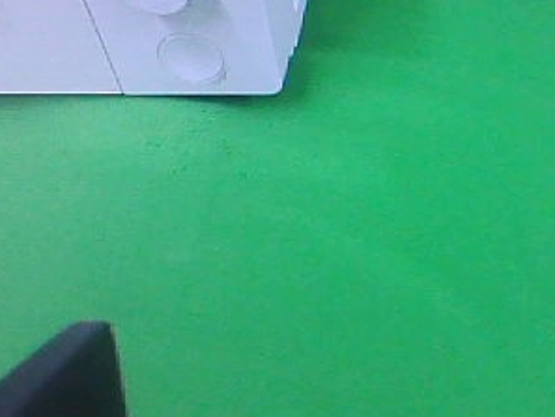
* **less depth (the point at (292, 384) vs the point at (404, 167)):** the point at (292, 384)
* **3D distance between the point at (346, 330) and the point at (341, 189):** 8 cm
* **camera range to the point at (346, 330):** 44 cm
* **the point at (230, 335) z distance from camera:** 44 cm
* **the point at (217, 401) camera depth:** 42 cm
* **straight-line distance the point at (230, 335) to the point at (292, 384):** 4 cm
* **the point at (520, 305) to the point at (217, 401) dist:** 14 cm
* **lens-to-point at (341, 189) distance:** 48 cm
